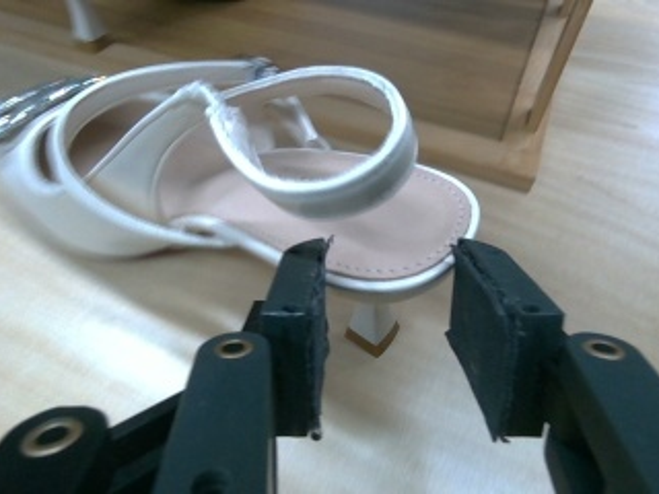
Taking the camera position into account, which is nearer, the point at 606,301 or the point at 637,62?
the point at 606,301

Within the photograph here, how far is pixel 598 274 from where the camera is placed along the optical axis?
18.0 cm

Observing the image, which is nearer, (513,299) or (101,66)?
(513,299)

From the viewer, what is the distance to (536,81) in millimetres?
252

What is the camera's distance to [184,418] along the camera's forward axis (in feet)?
0.182

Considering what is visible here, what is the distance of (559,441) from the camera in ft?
0.225

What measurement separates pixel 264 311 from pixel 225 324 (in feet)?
0.336

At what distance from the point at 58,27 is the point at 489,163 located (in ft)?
0.938

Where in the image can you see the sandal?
(400,206)

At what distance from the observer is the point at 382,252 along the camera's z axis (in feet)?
0.377

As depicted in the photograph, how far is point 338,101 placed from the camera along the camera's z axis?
237 millimetres

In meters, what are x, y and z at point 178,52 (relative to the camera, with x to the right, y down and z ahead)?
(-0.095, -0.123, 0.286)

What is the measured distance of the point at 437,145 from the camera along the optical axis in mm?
219

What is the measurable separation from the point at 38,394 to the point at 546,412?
0.161 meters

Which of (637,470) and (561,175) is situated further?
(561,175)

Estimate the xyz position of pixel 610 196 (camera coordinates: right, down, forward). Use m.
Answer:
(0.135, -0.024, 0.208)

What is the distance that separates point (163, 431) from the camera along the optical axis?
0.215ft

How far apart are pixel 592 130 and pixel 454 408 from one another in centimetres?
18.0
